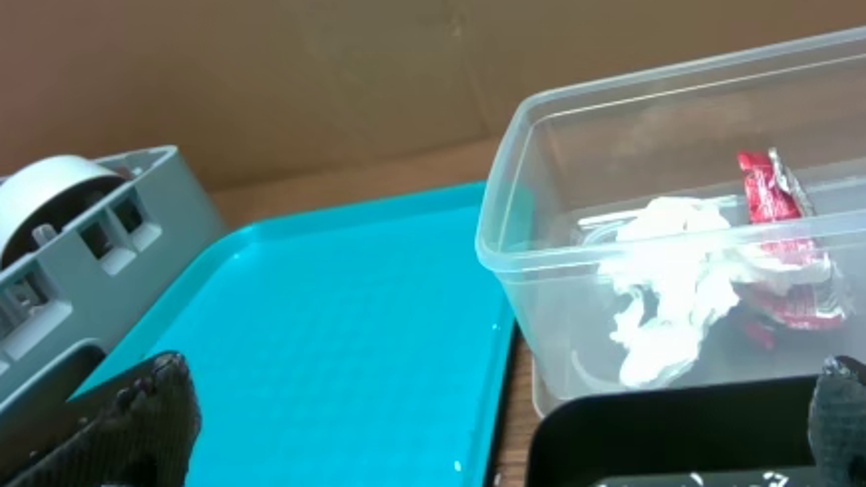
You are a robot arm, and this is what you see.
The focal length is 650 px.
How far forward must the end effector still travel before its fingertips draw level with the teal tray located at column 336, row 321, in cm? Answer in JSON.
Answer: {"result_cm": 28.2}
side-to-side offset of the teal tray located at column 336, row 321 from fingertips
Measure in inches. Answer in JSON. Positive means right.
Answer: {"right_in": -4.5}
